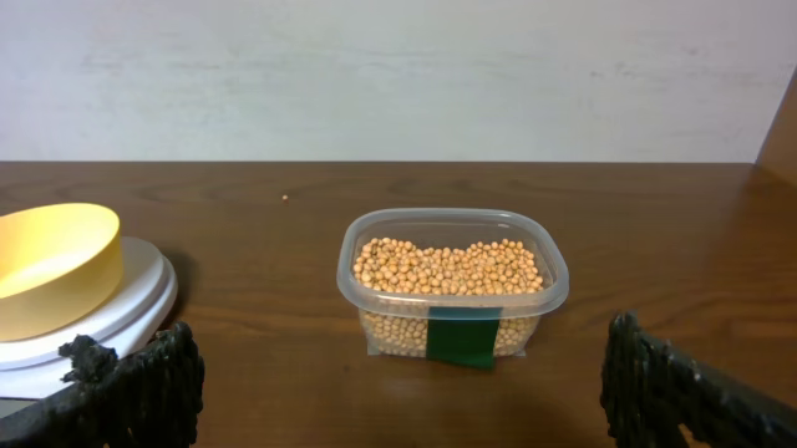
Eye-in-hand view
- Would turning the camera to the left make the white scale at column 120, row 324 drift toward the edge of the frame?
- no
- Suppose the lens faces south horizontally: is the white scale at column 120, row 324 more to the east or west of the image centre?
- east
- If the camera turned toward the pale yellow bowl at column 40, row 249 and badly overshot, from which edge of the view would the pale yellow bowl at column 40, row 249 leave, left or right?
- right
